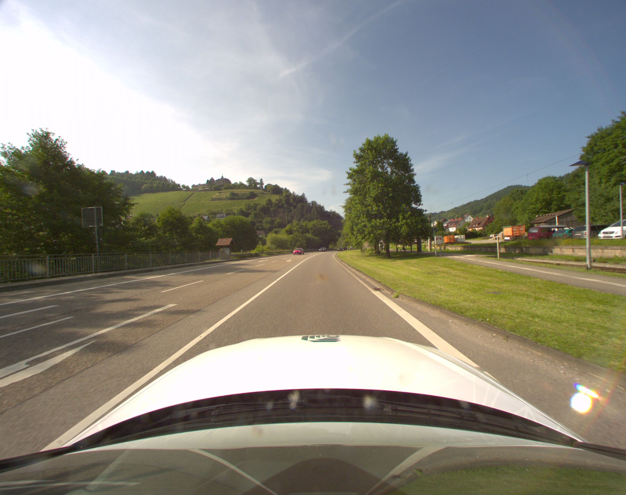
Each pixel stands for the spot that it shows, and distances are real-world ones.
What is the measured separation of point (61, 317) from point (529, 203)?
3591 inches

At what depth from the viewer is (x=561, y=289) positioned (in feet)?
22.4

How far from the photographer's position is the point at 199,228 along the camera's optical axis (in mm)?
59130

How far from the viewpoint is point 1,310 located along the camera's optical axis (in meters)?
6.15

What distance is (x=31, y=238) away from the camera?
1886 cm

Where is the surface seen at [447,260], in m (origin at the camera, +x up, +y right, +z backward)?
(-1.12, 10.19, -18.39)

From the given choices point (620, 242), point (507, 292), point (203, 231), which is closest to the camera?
point (507, 292)

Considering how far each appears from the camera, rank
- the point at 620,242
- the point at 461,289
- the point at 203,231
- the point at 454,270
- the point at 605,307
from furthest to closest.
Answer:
the point at 203,231
the point at 620,242
the point at 454,270
the point at 461,289
the point at 605,307

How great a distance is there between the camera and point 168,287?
9.58 metres

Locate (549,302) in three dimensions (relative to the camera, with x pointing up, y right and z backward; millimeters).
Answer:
(-1321, 5513, -5565)

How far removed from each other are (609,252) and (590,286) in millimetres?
19560

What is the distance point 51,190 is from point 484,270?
30.9 m

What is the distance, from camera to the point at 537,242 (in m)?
26.2

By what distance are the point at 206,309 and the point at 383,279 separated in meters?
6.92

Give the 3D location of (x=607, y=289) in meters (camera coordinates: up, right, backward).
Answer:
(-1.19, 8.11, -6.55)

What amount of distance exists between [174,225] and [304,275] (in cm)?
4278

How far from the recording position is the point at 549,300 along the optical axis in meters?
5.73

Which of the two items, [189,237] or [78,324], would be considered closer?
[78,324]

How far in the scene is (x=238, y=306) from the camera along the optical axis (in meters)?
6.13

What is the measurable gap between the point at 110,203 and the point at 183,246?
23832mm

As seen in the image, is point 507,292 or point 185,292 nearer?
point 507,292

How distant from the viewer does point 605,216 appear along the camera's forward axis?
2973 centimetres
